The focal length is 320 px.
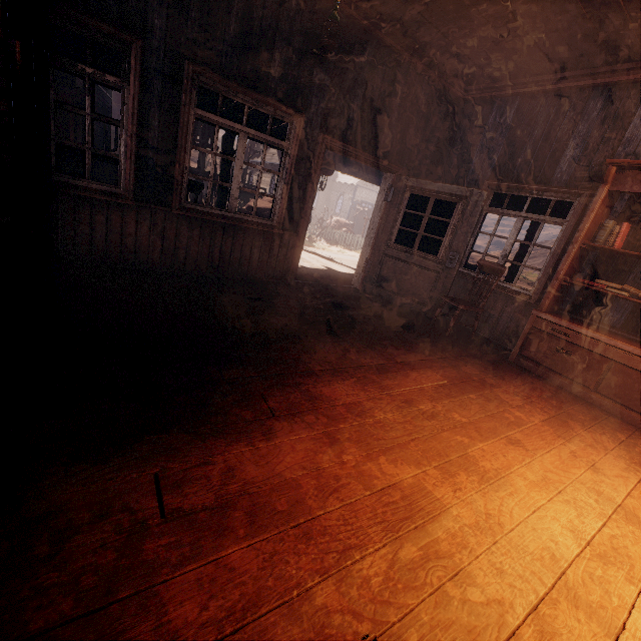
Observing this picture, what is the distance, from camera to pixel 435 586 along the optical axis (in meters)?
1.37

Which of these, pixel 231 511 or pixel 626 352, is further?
pixel 626 352

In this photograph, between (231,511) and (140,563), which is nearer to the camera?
(140,563)

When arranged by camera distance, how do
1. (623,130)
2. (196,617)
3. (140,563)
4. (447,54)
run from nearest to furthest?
(196,617) → (140,563) → (623,130) → (447,54)

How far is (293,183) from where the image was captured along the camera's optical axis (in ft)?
16.0

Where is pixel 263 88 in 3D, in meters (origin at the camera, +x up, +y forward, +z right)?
(3.00, 4.14, -0.73)

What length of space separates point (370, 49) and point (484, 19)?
1494 millimetres

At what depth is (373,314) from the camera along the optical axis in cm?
501

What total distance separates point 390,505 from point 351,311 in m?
3.34

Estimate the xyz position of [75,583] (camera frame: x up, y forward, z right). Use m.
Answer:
(-0.89, 1.08, -0.82)

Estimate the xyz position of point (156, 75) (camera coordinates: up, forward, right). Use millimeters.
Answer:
(2703, 3537, -1807)

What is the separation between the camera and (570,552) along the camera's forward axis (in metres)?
1.72

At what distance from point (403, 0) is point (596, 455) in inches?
215

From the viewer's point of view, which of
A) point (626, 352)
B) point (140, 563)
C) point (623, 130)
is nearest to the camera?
point (140, 563)

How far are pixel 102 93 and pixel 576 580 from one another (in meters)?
24.5

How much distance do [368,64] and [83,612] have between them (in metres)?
6.17

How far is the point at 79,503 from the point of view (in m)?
1.32

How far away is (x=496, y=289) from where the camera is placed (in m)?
5.36

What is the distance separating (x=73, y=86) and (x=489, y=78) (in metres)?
16.2

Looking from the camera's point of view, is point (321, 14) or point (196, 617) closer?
point (196, 617)

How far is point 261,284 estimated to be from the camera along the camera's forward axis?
16.4ft

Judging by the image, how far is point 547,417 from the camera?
3.20 m

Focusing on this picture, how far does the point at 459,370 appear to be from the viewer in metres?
3.77
